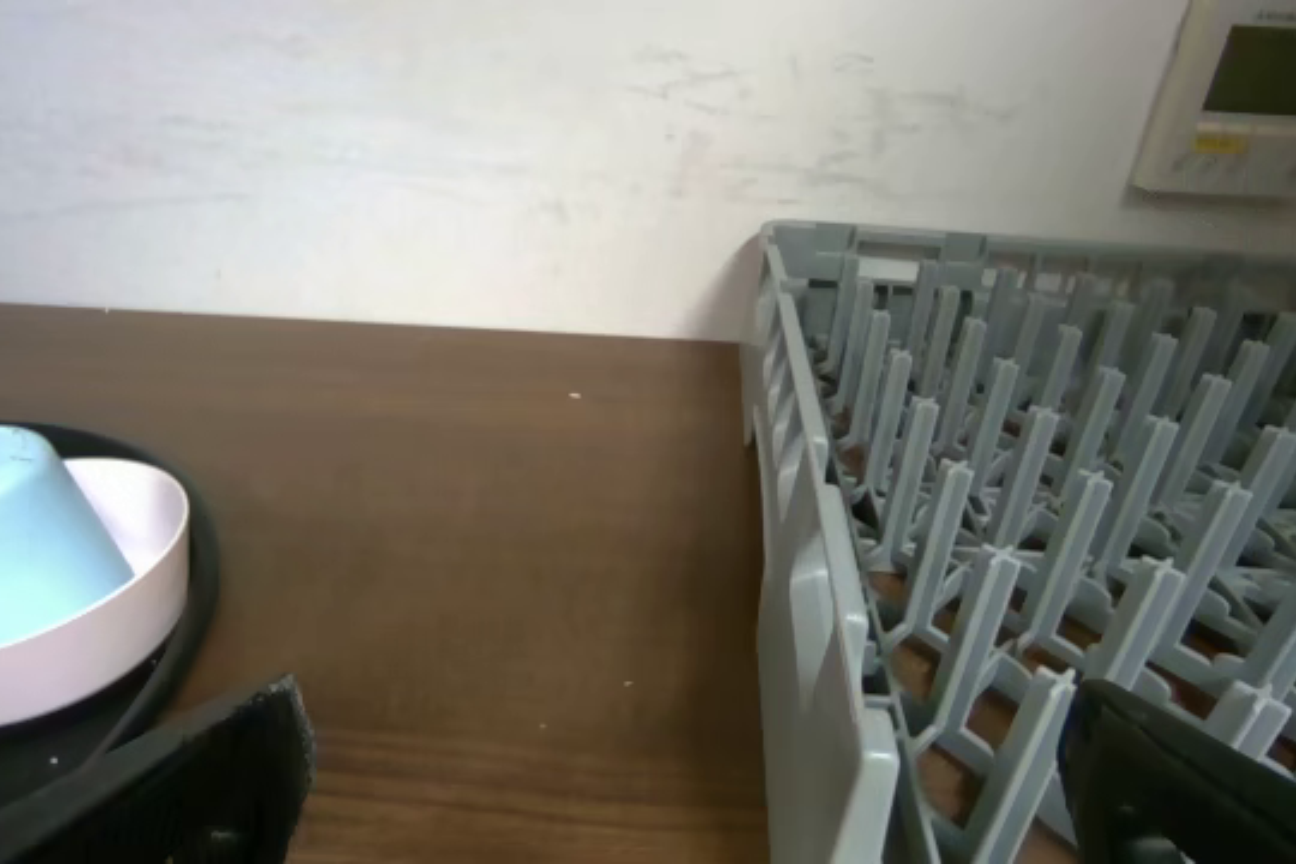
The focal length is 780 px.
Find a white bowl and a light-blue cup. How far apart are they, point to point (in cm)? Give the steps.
White bowl: at (1, 685), depth ≈ 26.0 cm
Light-blue cup: at (18, 555), depth ≈ 26.4 cm
Offset across the image ≈ 4.3 cm
Depth offset = 26.4 - 26.0 = 0.4 cm
Distance = √(offset across the image² + depth offset²) = √(4.3² + 0.4²) = 4.3 cm
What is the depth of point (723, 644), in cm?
33.8
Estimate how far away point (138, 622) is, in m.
0.293
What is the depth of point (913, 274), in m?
0.569
